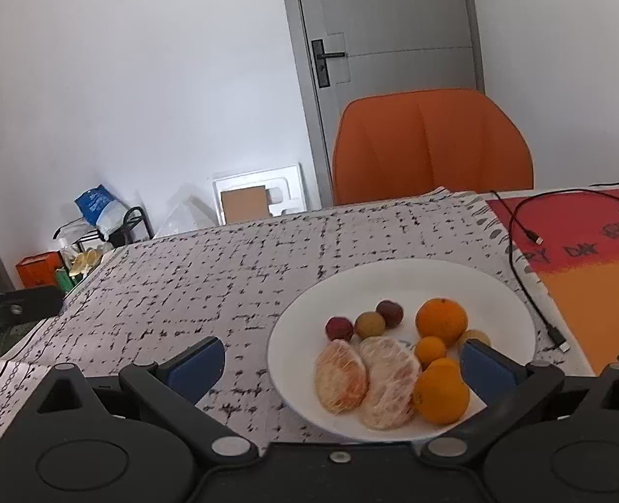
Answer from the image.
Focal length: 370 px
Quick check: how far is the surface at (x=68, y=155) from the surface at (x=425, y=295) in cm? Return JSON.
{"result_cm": 228.2}
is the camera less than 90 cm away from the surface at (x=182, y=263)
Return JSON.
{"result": true}
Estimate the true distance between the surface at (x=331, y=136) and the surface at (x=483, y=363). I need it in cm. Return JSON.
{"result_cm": 171.8}
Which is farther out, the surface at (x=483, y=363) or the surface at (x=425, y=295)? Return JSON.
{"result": "surface at (x=425, y=295)"}
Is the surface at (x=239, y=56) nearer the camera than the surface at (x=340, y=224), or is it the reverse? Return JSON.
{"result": "surface at (x=340, y=224)"}
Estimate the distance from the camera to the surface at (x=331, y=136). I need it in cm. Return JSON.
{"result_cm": 171.7}
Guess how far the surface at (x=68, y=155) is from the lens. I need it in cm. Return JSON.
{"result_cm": 184.8}
